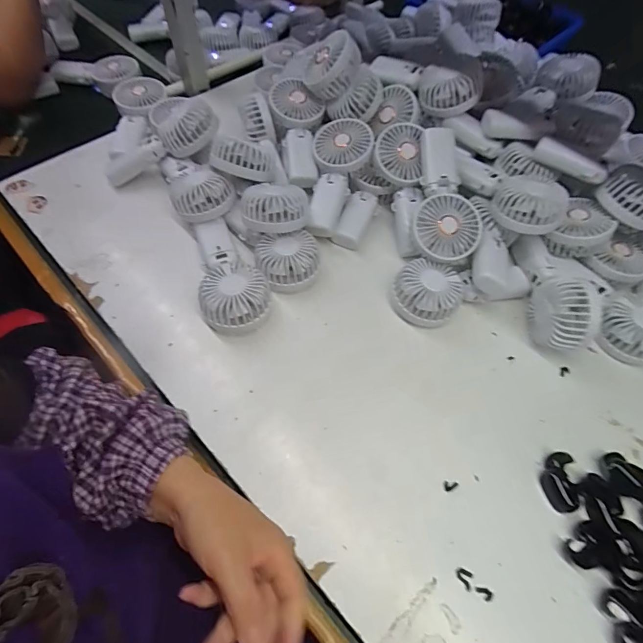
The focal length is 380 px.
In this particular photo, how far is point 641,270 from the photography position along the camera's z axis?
1.704ft

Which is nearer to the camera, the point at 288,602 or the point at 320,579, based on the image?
the point at 288,602

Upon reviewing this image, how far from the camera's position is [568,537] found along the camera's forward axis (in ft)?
1.23

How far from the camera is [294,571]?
0.28 metres

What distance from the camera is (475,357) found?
0.47 m

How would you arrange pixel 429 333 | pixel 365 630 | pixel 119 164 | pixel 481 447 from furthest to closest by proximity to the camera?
pixel 119 164 → pixel 429 333 → pixel 481 447 → pixel 365 630

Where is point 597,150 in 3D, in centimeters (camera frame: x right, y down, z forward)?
(39.0, -24.1, 53.8)

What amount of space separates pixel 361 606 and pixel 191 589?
0.513 ft

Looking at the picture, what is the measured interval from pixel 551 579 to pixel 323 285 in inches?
15.40

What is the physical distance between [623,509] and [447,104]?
1.810ft

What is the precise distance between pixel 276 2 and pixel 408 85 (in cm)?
73.9

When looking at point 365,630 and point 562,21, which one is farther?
point 562,21

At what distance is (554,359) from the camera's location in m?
0.48

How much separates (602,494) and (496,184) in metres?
0.40

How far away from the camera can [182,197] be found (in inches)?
20.70

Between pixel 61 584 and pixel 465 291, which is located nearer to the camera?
pixel 61 584

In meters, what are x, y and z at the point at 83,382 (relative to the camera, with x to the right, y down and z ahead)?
(-0.225, 0.058, 0.360)

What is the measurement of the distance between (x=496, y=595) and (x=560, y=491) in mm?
124

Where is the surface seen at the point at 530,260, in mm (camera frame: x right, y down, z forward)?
(285, -83, 519)

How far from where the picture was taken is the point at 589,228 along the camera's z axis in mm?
511

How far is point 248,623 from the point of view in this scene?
9.87 inches

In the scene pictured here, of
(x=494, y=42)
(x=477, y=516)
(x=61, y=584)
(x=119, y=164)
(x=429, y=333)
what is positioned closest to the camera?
(x=61, y=584)

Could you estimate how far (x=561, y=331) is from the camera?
0.43 m
